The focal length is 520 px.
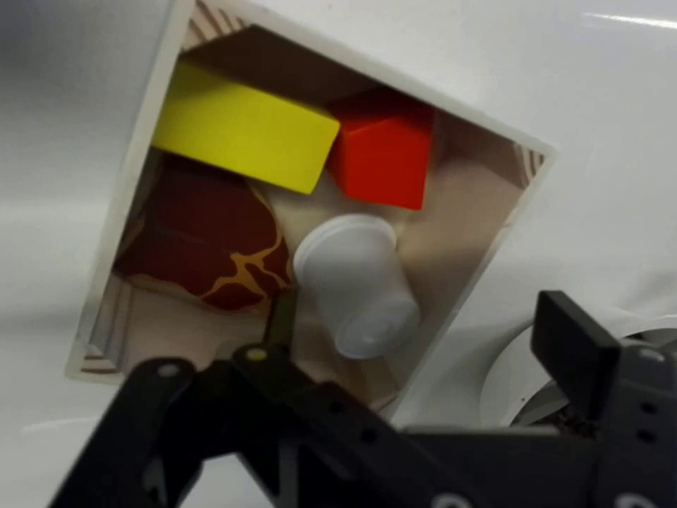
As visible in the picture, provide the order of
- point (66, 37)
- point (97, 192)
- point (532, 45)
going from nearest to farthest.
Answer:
point (66, 37) < point (97, 192) < point (532, 45)

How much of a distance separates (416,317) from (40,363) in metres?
0.169

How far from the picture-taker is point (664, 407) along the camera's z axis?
9.5cm

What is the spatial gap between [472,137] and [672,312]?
22.5 cm

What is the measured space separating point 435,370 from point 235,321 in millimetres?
130

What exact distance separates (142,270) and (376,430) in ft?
0.500

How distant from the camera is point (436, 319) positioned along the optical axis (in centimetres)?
20.7

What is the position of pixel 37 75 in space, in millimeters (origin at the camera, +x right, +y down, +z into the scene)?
(-105, -63, 177)

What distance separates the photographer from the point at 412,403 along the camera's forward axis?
0.311 metres

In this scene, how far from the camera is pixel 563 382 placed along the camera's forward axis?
0.147 meters

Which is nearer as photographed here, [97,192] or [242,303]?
[97,192]

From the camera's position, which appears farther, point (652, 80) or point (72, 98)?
point (652, 80)

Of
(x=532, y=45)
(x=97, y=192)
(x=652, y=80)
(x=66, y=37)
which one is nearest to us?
(x=66, y=37)

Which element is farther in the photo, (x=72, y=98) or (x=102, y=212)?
(x=102, y=212)

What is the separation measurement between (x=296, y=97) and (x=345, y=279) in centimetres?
7.5

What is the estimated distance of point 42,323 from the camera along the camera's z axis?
22.1 cm

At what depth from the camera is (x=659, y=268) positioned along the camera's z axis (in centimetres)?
31.3

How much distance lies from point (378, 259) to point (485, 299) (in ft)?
0.316

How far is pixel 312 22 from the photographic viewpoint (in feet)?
0.639

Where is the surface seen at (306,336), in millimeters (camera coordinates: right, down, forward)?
(-15, 39, 243)

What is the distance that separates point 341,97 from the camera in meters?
0.207

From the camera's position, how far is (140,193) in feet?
0.647

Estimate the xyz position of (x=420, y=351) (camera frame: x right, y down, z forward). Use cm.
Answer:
(3.3, 3.9, 21.1)
